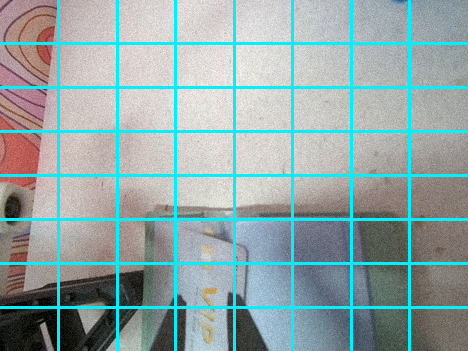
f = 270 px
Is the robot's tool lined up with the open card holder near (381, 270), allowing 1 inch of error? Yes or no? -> no
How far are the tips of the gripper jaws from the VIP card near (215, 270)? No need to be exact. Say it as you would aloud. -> two inches
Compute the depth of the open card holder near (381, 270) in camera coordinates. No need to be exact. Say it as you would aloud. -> four inches
